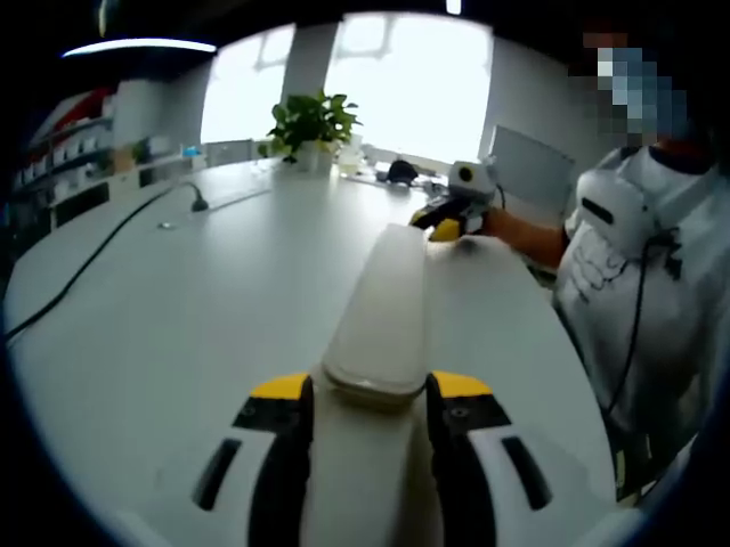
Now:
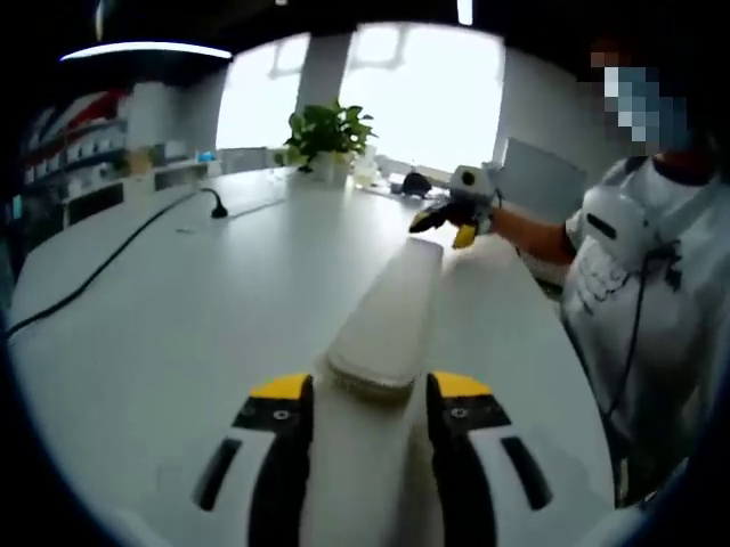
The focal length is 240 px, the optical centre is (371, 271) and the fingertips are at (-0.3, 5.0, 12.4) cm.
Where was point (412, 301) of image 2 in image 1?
[401, 295]
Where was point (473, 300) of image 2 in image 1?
[467, 294]
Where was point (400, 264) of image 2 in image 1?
[390, 255]
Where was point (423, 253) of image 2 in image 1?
[412, 243]
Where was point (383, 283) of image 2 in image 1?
[374, 274]
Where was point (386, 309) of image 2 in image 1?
[380, 305]
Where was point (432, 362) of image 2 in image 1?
[431, 362]
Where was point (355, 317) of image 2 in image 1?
[349, 314]
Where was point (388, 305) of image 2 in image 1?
[382, 300]
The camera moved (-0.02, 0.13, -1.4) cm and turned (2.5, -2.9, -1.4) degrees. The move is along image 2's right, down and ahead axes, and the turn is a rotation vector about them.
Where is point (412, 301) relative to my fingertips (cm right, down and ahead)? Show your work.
In image 1: (401, 295)
Lens distortion: small
Without the rotation = (401, 295) rotated by (-2.5, 2.9, 1.4) degrees = (413, 307)
Disparity in y = 307 − 301 = 6 px, too small to triangulate
Estimated depth ≈ 19.4 cm
Right of the camera = (x − centre x) × depth / focal length = (412 − 371) × 19.4 / 240 = 3.3 cm
Down from the camera = (y − centre y) × depth / focal length = (301 − 271) × 19.4 / 240 = 2.4 cm
From the fingertips = (right, down, depth) − fingertips = (3.3, 2.4, 19.4) − (-0.3, 5.0, 12.4) = (3.6, -2.6, 7.0) cm
Between the fingers? no
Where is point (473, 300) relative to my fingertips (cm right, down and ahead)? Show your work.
In image 1: (467, 294)
Lens distortion: small
Without the rotation = (467, 294) rotated by (-2.5, 2.9, 1.4) degrees = (481, 308)
Disparity in x = 481 − 473 = 8 px, too small to triangulate
Estimated depth ≈ 26.4 cm
Right of the camera ≈ 12.1 cm
Down from the camera ≈ 3.4 cm
From the fingertips = (right, down, depth) − fingertips = (12.1, 3.4, 26.4) − (-0.3, 5.0, 12.4) = (12.4, -1.6, 14.0) cm
Between the fingers? no
